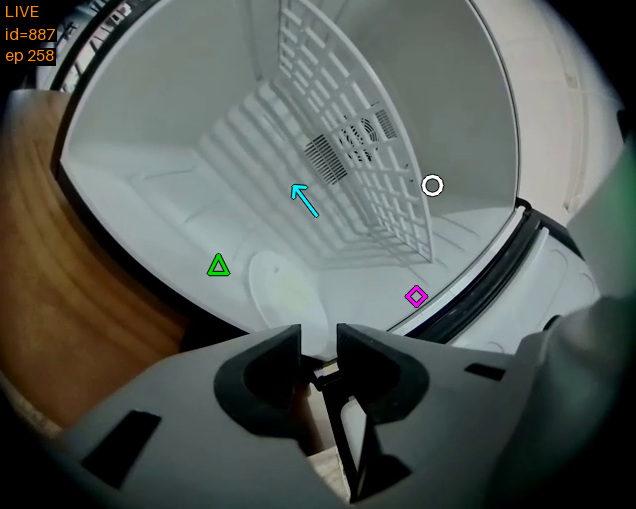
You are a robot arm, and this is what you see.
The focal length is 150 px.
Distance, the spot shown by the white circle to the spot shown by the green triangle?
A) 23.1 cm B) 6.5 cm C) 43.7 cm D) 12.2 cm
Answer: C
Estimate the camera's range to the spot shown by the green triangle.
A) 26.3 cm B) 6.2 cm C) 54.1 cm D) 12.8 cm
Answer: D
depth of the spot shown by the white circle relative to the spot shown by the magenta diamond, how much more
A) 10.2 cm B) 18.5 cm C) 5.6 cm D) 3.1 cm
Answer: A
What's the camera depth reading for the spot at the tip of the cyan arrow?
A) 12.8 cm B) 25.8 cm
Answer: B
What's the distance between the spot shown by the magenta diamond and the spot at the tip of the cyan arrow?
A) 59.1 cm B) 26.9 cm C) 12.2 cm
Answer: B
